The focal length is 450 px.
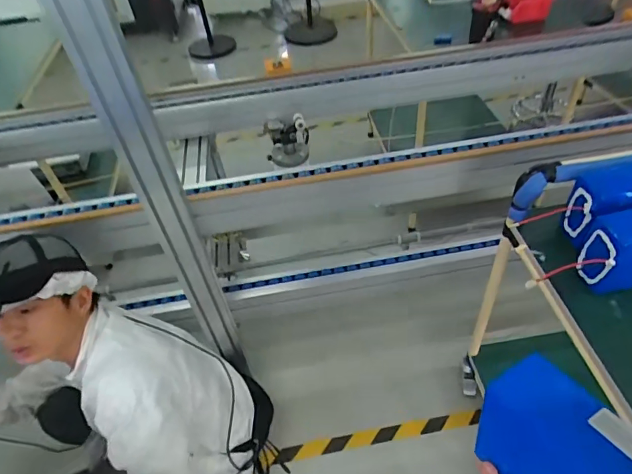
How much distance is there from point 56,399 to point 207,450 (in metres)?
0.383

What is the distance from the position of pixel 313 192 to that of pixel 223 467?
0.690 m

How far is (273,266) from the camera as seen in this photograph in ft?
4.658

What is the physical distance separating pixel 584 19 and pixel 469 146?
139.2 centimetres

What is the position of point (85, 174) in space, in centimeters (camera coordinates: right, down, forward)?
(-107.2, -29.2, 213.4)

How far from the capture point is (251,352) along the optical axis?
138.9 cm

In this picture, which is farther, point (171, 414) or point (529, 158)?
point (529, 158)

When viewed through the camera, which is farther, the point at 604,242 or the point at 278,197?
the point at 278,197

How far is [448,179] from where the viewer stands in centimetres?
100.4

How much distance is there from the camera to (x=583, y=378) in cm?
121.8

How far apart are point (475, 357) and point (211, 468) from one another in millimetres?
773

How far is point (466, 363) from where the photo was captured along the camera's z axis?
1345mm

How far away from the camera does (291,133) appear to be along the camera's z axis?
114.7cm

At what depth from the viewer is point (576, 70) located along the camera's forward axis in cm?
126.0

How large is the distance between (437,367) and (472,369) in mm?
146

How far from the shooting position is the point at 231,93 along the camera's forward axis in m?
1.264

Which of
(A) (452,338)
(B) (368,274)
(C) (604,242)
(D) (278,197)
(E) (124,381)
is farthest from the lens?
(A) (452,338)

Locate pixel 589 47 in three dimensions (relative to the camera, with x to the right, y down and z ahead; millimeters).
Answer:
(765, -529, 1239)

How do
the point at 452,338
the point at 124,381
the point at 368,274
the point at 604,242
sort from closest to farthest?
the point at 604,242
the point at 124,381
the point at 368,274
the point at 452,338

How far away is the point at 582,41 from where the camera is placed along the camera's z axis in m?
1.252

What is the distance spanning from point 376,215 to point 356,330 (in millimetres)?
401

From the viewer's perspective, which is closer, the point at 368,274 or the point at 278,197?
the point at 278,197

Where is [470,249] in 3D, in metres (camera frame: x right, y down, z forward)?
(0.438, 0.035, 1.267)
